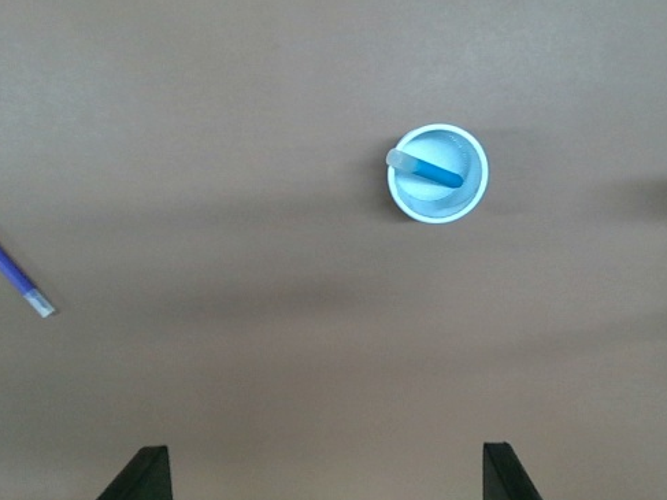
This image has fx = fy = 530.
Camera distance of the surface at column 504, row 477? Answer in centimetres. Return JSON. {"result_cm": 12.3}
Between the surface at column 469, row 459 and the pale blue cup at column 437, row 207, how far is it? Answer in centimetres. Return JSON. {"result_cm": 33.0}
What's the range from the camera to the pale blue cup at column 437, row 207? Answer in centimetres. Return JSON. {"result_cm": 53.0}
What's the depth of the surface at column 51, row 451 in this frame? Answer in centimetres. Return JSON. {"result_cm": 72.0}
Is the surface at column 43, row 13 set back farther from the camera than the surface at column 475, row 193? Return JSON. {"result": true}
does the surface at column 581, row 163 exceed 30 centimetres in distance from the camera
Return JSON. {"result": true}
